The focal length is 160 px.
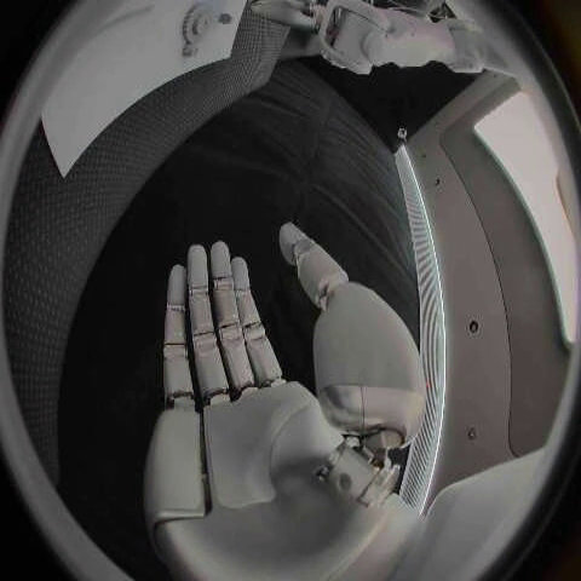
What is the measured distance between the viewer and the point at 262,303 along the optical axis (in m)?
0.60

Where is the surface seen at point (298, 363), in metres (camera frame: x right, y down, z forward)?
(0.050, 0.231, 0.612)

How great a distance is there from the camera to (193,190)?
54.4cm

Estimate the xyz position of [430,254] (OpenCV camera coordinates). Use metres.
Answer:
(1.359, -0.263, 1.161)

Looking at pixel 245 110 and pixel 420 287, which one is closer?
pixel 245 110

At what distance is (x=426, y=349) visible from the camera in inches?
40.88

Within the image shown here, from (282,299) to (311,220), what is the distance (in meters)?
0.36

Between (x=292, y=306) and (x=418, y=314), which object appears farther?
(x=418, y=314)

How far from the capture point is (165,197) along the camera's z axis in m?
0.47

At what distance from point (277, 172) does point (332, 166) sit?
453 millimetres

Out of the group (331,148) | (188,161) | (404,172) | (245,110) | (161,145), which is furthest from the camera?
(404,172)

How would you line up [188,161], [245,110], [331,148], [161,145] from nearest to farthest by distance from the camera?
[161,145] → [188,161] → [245,110] → [331,148]

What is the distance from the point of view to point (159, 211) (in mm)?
450

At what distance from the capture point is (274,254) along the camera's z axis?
652mm

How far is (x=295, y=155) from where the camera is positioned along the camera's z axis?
2.686 ft

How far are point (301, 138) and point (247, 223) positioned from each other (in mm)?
668

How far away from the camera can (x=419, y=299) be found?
1.21 metres

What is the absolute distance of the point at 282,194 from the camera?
28.60 inches

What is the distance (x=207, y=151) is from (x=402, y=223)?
167.3 centimetres

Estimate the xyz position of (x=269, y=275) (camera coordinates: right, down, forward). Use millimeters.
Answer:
(-63, -44, 629)

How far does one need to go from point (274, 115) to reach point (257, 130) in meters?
0.21

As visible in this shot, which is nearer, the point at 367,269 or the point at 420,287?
the point at 367,269

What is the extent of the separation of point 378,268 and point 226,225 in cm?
91.4
